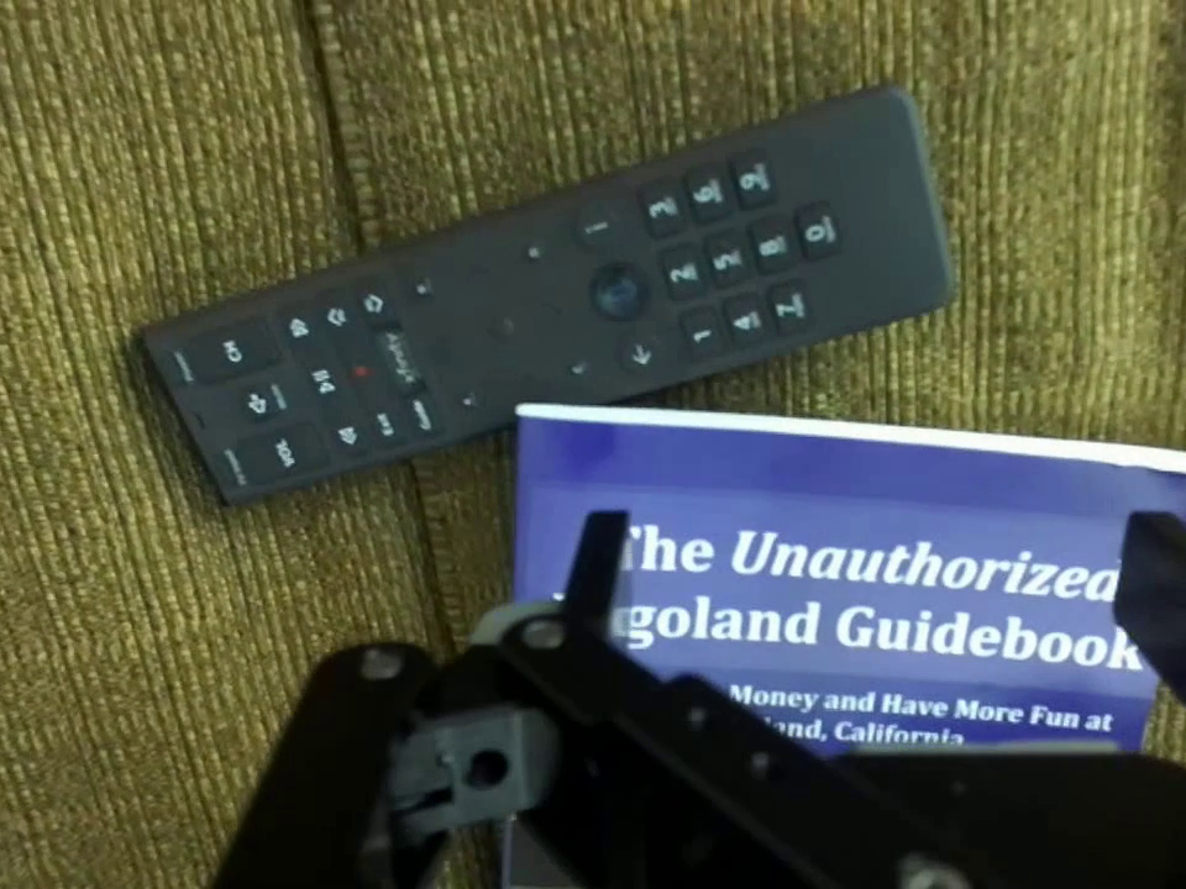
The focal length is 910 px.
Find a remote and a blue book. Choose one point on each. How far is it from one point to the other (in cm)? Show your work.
Remote: at (749, 248), depth ~ 18.3 cm
Blue book: at (875, 563), depth ~ 20.8 cm
Gap across the image ~ 7.3 cm
Depth gap = 20.8 - 18.3 = 2.5 cm
Distance = sqrt(gap across the image**2 + depth gap**2) = sqrt(7.3**2 + 2.5**2) = 7.7 cm
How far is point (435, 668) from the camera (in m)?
0.110
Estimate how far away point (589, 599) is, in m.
0.126
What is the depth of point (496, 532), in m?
0.224
